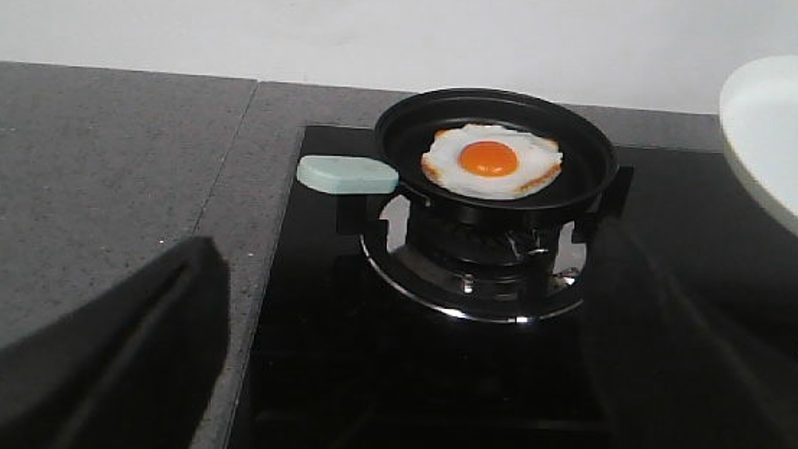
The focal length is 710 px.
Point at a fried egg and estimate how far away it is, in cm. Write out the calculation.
Pixel: (485, 162)
Opposite edges: (422, 156), (560, 167)
Apparent span = √((560 − 422)² + (167 − 156)²) = 138 px
True span ≈ 9.6 cm
Distance = focal length × true span ÷ apparent span = 710 × 9.6 ÷ 138 = 49.4 cm
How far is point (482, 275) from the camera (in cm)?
46.8
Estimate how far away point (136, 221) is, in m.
0.516
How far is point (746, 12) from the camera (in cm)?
73.1
